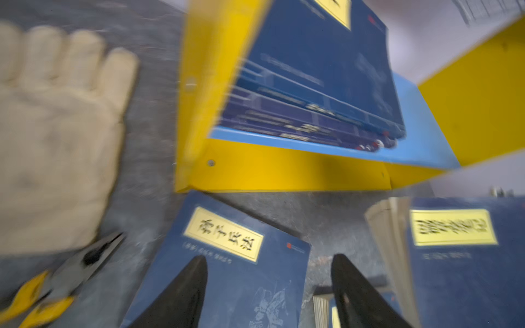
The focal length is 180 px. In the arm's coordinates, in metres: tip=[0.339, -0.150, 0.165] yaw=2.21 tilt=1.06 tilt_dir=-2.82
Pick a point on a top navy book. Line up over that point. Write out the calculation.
Top navy book: at (316, 62)
Going straight down, the gripper lands at: (198, 271)
Gap right in the image: about 0.023 m
Gap up in the image: about 0.124 m
Image right, in the arm's axes = (cos(yaw), sin(yaw)) = (cos(2.21), sin(2.21)) = (-0.597, 0.803)
Image up, in the arm's axes = (-sin(yaw), cos(yaw)) = (-0.803, -0.597)
Move = gap right * image right + gap up * image up = 0.023 * (-0.597, 0.803) + 0.124 * (-0.803, -0.597) = (-0.113, -0.056) m
Goal = tip + move = (0.339, -0.150) + (-0.113, -0.056) = (0.226, -0.206) m
Length of the move = sqrt((-0.113)^2 + (-0.056)^2) = 0.126 m
Lined up already (within 0.02 m)? 0.126 >= 0.02, so no
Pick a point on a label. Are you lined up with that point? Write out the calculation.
Label: at (210, 229)
Going straight down, the gripper lands at: (198, 271)
Gap right in the image: about 0.004 m
Gap up in the image: about 0.041 m
Image right, in the arm's axes = (cos(yaw), sin(yaw)) = (cos(2.21), sin(2.21)) = (-0.597, 0.803)
Image up, in the arm's axes = (-sin(yaw), cos(yaw)) = (-0.803, -0.597)
Move = gap right * image right + gap up * image up = 0.004 * (-0.597, 0.803) + 0.041 * (-0.803, -0.597) = (-0.035, -0.021) m
Goal = tip + move = (0.339, -0.150) + (-0.035, -0.021) = (0.304, -0.171) m
Length of the move = sqrt((-0.035)^2 + (-0.021)^2) = 0.041 m
Lined up (within 0.02 m)? 0.041 >= 0.02, so no
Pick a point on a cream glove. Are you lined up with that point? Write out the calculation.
Cream glove: at (66, 91)
Going straight down, the gripper lands at: (198, 271)
Gap right in the image: about -0.173 m
Gap up in the image: about 0.166 m
Image right, in the arm's axes = (cos(yaw), sin(yaw)) = (cos(2.21), sin(2.21)) = (-0.597, 0.803)
Image up, in the arm's axes = (-sin(yaw), cos(yaw)) = (-0.803, -0.597)
Move = gap right * image right + gap up * image up = -0.173 * (-0.597, 0.803) + 0.166 * (-0.803, -0.597) = (-0.030, -0.238) m
Goal = tip + move = (0.339, -0.150) + (-0.030, -0.238) = (0.309, -0.388) m
Length of the move = sqrt((-0.030)^2 + (-0.238)^2) = 0.240 m
Lined up (within 0.02 m)? 0.240 >= 0.02, so no
